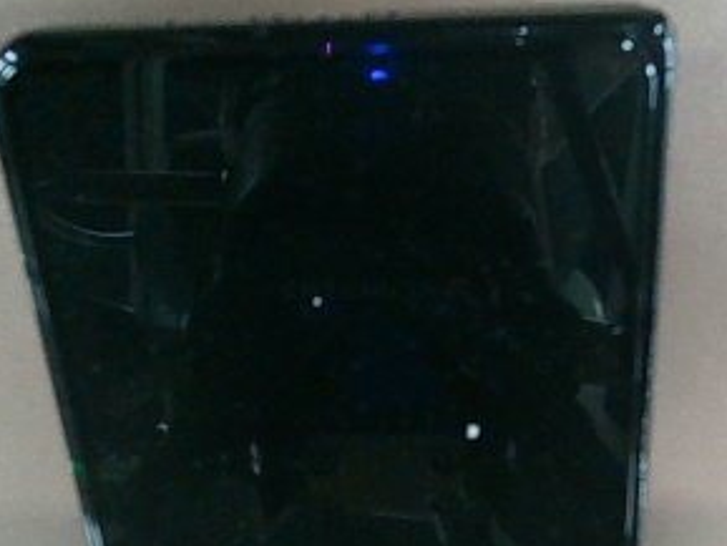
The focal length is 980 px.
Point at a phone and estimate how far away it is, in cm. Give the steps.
Position in the image: (345, 408)
Endpoints: (79, 485), (642, 485)
Span in the image = 642 - 79 = 563 px
Real span ≈ 6.8 cm
Depth = focal length · real span / span in the image = 980 · 6.8 / 563 = 11.8 cm
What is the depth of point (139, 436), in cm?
11.5
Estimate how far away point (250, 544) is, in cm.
12.0
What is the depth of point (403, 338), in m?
0.109
